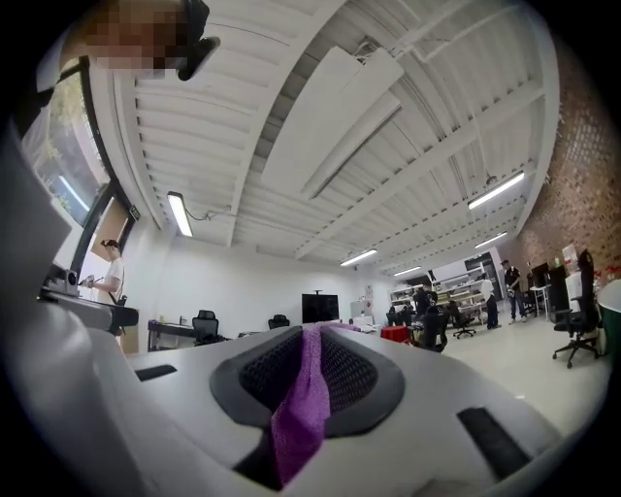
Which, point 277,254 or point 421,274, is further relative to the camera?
point 421,274

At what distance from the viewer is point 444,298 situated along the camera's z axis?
3923 mm

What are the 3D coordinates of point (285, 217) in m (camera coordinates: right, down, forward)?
(-0.521, -0.612, 2.814)

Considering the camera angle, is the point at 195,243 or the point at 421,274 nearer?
the point at 195,243

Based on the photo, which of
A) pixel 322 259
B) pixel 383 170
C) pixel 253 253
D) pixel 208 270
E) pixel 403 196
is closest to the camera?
pixel 383 170

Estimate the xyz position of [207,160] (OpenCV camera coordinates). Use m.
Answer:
(-1.356, -1.142, 1.477)

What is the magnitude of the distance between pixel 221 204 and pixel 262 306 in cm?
250.4

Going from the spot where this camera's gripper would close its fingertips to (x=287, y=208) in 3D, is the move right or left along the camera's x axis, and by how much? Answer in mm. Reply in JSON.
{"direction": "left", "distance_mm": 433}

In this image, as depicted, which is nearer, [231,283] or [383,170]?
[383,170]

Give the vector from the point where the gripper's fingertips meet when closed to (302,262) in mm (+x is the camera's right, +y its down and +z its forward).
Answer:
(-301, 368, 4377)

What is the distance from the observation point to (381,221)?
3127 mm

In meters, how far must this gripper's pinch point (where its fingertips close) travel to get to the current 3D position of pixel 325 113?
1.431

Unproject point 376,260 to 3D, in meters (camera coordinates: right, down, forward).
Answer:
(2.454, 0.442, 5.263)

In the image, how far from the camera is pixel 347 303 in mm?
4882

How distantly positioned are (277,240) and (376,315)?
168.78 inches

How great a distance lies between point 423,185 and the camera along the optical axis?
81.59 inches

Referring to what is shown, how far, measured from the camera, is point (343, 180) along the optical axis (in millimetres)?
2034

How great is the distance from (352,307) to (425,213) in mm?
3757

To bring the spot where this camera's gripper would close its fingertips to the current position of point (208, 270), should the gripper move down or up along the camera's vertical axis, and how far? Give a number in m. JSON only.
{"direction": "down", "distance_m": 0.444}

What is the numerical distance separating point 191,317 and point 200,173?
9.236 ft

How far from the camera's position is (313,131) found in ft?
3.564

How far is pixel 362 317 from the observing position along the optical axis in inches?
164.27

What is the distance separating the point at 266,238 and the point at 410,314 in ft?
17.348

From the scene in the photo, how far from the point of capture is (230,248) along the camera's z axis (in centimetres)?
344.9

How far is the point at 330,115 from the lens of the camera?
947mm

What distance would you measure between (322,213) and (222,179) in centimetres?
180.6

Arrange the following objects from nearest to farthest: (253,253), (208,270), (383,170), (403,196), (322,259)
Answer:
(383,170), (403,196), (208,270), (253,253), (322,259)
